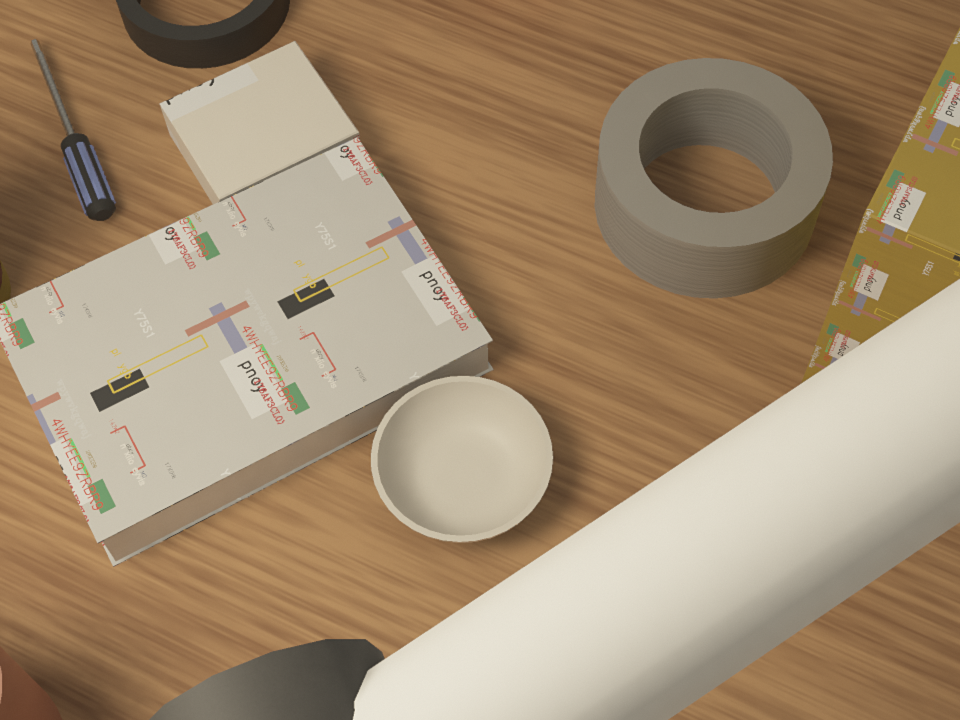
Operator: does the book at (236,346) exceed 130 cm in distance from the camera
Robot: no
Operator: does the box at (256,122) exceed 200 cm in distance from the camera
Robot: no
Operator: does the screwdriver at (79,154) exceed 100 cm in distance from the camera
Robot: no
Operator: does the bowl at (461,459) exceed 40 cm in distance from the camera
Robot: yes
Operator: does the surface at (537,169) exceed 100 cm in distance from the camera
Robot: no
